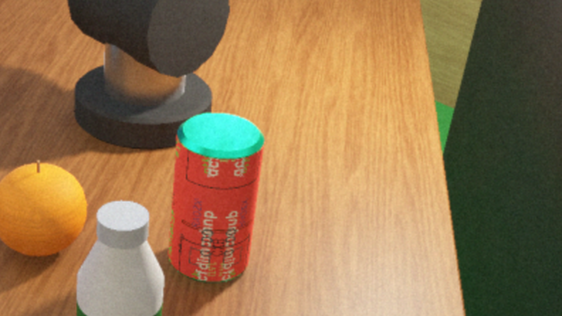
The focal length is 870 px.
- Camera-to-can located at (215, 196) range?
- 63.9 cm
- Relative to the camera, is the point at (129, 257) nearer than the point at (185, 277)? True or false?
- true
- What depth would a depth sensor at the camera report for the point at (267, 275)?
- 70.4 cm
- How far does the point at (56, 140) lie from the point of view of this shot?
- 84.4 cm
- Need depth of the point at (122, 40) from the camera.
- 80.7 cm
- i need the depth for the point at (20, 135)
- 84.4 cm
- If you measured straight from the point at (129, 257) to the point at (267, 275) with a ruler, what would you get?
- 23.0 cm
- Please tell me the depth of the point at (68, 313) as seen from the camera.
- 63.1 cm
